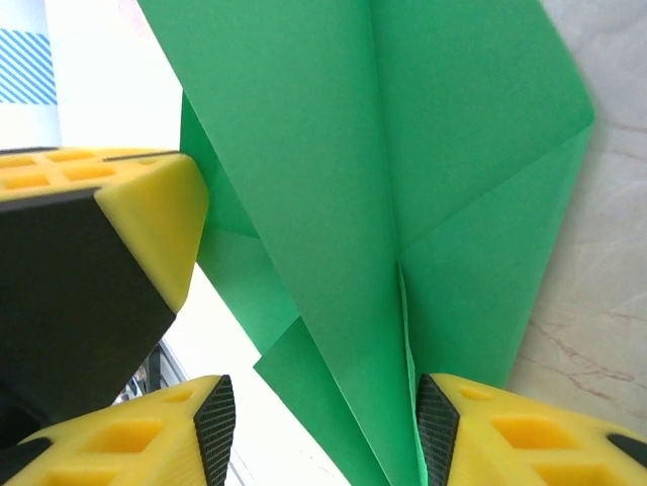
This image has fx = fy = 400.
Prompt: In this photo, does the green paper at 384,182 lie less than 0.07 metres from the point the shot was taken from?
Response: Nope.

Prompt: Tell me if pixel 291,395 is nearer to the camera than 0.2 metres.
Response: Yep.

Prompt: Quick one: depth of pixel 240,342? A rough figure will do.
Response: Around 0.21 metres.

Prompt: Is pixel 220,203 more distant from the camera than 0.3 metres?
Response: Nope.

